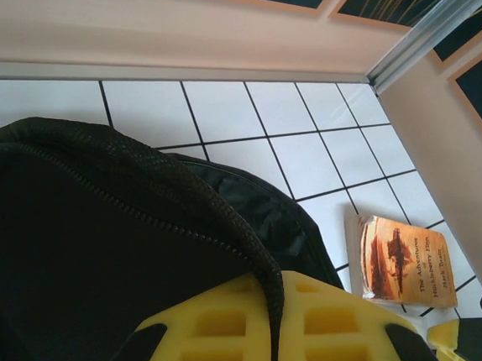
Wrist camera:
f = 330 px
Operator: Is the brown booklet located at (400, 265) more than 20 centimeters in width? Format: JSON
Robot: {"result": false}
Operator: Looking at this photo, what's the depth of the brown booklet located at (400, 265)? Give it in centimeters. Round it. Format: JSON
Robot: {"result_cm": 45}
